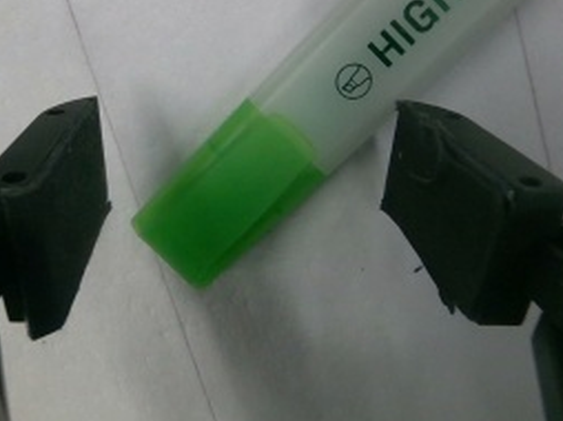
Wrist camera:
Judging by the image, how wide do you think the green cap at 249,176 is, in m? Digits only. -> 0.023
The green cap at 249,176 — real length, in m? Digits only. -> 0.041
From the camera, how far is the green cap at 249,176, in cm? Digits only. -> 10.2
